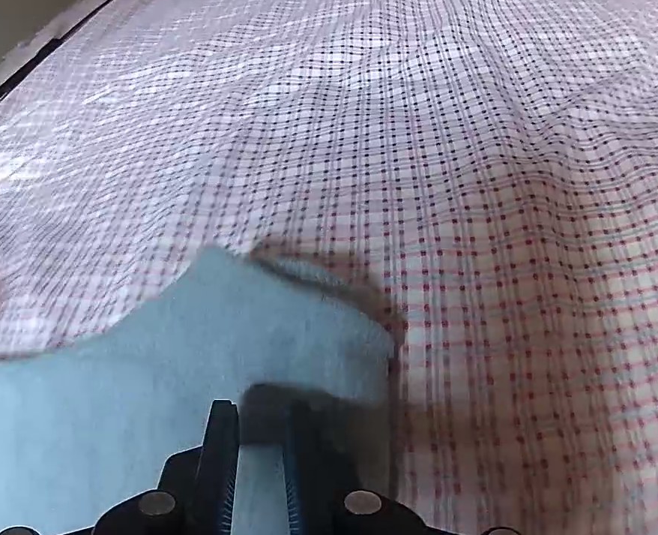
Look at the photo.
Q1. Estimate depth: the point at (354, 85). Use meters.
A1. Approximately 0.243m.

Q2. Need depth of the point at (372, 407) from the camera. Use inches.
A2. The point at (372, 407) sits about 4.8in away.

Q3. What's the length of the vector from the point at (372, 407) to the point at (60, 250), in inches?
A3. Just about 7.3in.

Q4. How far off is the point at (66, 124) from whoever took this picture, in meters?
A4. Looks like 0.331m.

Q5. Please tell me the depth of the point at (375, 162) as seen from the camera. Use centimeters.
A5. That's 19.4cm.

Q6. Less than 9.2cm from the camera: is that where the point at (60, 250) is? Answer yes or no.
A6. No

